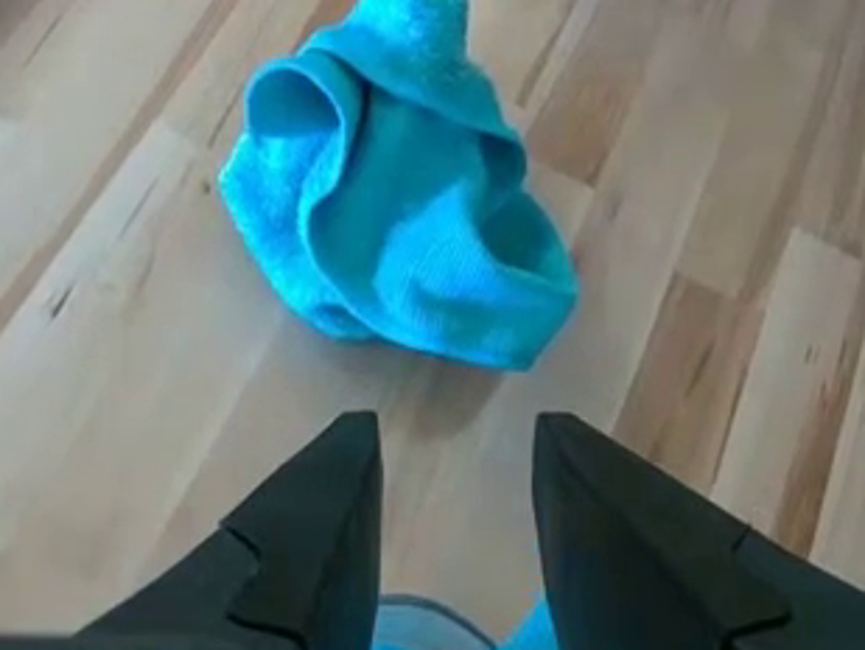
The teal cloth seen at (x=398, y=236) is at a depth of 31.5 centimeters.
For the teal cloth seen at (x=398, y=236), the width is 11.1 centimeters.
